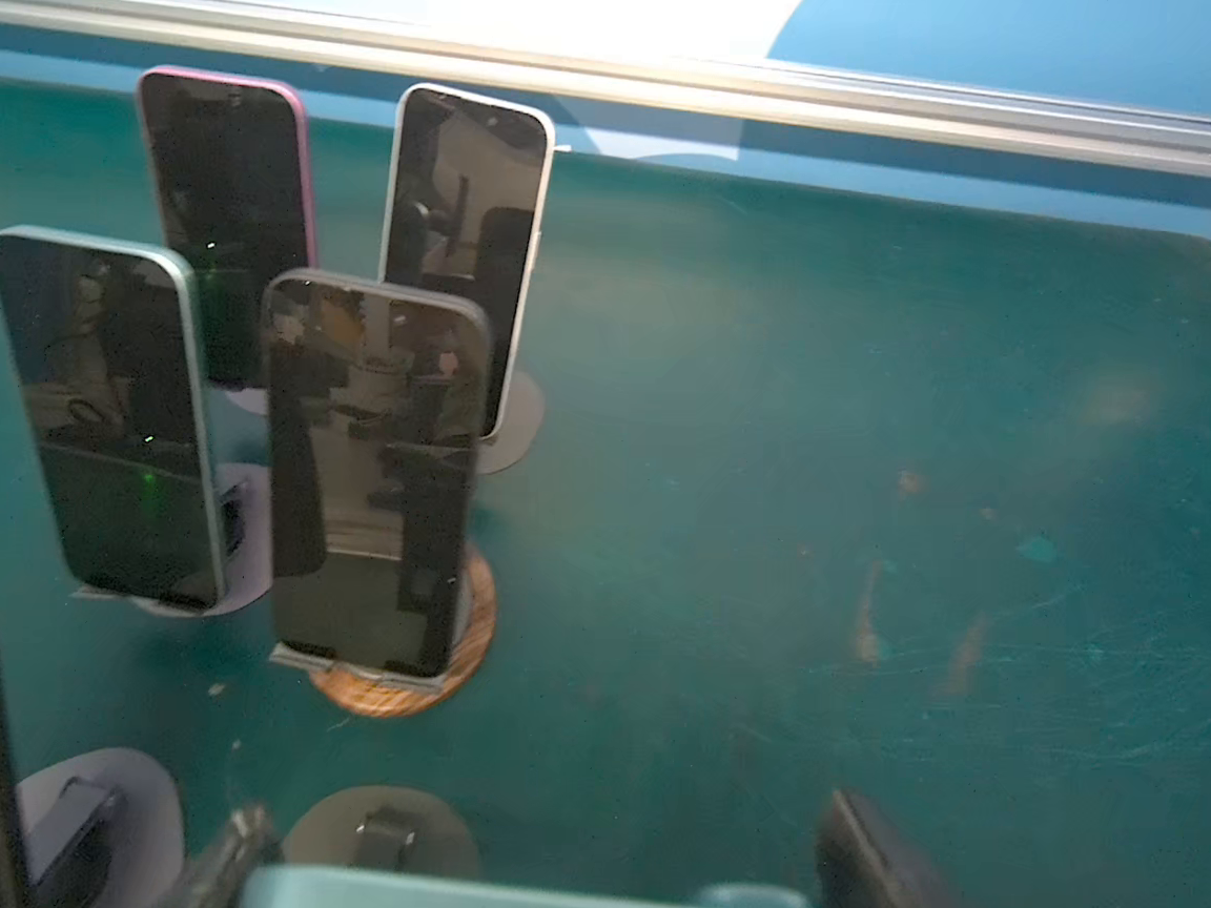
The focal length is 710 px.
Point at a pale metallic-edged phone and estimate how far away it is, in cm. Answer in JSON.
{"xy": [475, 148], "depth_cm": 31.1}
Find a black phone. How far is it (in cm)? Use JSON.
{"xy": [376, 354], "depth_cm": 22.2}
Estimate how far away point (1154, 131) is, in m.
0.500
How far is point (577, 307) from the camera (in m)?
0.479
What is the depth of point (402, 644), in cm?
27.3
